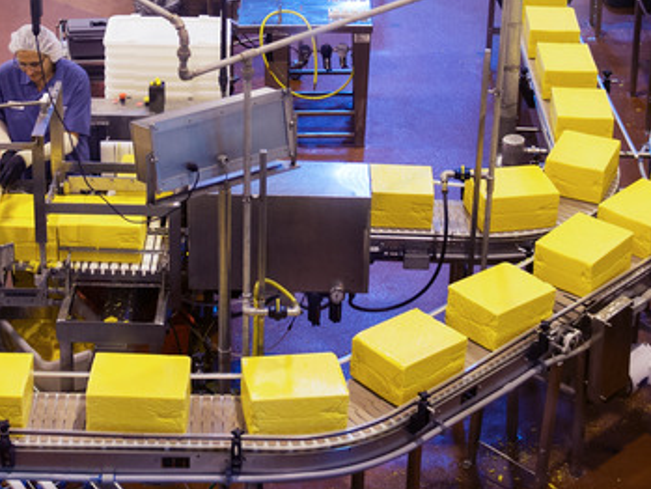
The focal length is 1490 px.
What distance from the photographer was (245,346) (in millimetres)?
6207

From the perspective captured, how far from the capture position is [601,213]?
717 centimetres

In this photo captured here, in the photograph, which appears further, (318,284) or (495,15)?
(495,15)

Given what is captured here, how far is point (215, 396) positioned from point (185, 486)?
1.19 m

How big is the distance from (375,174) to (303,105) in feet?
11.9

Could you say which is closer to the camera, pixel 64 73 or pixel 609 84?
pixel 64 73

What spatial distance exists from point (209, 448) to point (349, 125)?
5.20 meters

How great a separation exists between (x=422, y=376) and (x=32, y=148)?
2.05m

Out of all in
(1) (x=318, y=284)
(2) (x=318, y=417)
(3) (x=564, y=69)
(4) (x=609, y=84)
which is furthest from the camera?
(4) (x=609, y=84)

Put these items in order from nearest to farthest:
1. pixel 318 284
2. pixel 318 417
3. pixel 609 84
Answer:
1. pixel 318 417
2. pixel 318 284
3. pixel 609 84

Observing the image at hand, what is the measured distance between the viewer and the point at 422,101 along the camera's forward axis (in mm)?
11034

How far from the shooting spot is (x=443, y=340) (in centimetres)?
612

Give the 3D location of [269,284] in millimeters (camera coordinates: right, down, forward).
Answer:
(-253, 181, 6746)

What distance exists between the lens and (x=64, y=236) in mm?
6864

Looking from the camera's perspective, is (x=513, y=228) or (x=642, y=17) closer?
(x=513, y=228)

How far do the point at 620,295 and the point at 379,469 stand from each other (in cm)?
142

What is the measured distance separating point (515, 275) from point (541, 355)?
373 millimetres

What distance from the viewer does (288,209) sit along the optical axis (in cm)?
675

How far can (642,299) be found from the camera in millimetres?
6902

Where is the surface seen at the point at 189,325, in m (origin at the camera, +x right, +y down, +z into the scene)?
(-0.72, 0.43, 7.91)

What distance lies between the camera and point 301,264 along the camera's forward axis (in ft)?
22.6

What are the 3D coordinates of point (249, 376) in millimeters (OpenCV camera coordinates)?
(-301, 516, 5871)

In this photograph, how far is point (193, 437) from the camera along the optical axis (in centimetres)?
576
